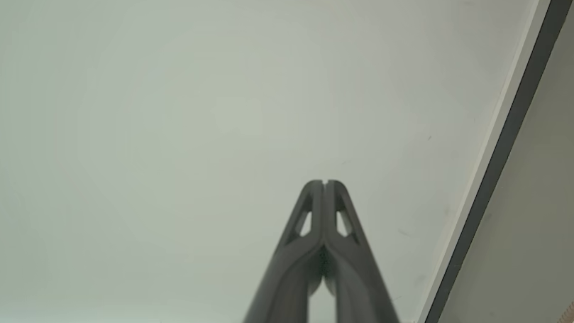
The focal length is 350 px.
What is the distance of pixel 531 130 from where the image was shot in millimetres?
665

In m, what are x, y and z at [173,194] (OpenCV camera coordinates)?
(-0.258, 0.076, 0.831)

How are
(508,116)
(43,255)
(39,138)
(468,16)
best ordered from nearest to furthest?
1. (468,16)
2. (508,116)
3. (39,138)
4. (43,255)

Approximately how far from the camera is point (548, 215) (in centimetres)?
60.9

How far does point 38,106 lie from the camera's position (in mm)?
731

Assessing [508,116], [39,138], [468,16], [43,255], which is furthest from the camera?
[43,255]

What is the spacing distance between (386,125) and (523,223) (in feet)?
1.188

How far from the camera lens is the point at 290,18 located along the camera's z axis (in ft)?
2.032

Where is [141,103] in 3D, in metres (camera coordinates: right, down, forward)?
(-0.283, -0.113, 0.719)

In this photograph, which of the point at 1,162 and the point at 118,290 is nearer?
the point at 1,162

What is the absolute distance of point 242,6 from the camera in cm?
61.5

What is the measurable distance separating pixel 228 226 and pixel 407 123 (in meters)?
0.490

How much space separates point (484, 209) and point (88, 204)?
3.126ft

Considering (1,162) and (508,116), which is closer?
(508,116)

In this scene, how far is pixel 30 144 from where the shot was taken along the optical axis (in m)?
0.776

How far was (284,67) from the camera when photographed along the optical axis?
665 millimetres

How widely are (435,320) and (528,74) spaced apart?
0.781m

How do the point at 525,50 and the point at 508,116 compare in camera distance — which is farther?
the point at 508,116

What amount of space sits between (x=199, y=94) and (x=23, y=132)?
378mm

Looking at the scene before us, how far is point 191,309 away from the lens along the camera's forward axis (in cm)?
104.1

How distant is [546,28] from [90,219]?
41.80 inches

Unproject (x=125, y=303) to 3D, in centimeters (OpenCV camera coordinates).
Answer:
(-45.7, 40.3, 102.9)

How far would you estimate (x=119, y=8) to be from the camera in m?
0.629
